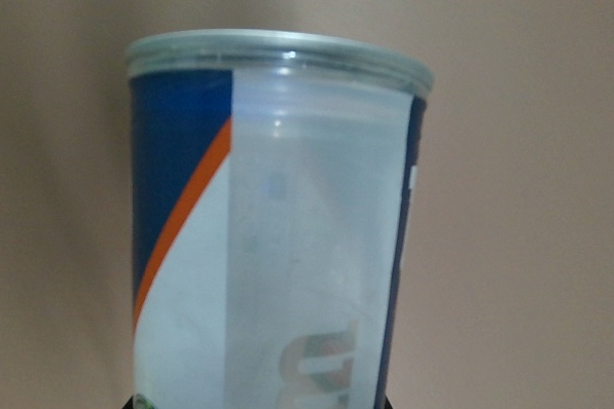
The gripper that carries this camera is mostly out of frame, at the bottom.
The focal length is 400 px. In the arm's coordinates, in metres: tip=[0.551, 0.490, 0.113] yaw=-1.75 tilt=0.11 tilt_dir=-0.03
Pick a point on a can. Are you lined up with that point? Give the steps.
Can: pixel (275, 138)
Where the gripper would land: (261, 392)
Error right in the image ~ 0.010 m
Error up in the image ~ 0.083 m
Image right, in the arm's axes = (cos(yaw), sin(yaw)) = (cos(-1.75), sin(-1.75)) = (-0.178, -0.984)
Image up, in the arm's axes = (-sin(yaw), cos(yaw)) = (0.984, -0.178)
Move = error right * image right + error up * image up = 0.010 * (-0.178, -0.984) + 0.083 * (0.984, -0.178) = (0.080, -0.025) m
Target = tip + move = (0.551, 0.490) + (0.080, -0.025) = (0.631, 0.465) m
Distance to move = sqrt(0.080**2 + (-0.025)**2) = 0.084 m
Lined up (within 0.02 m)? 0.084 >= 0.02, so no
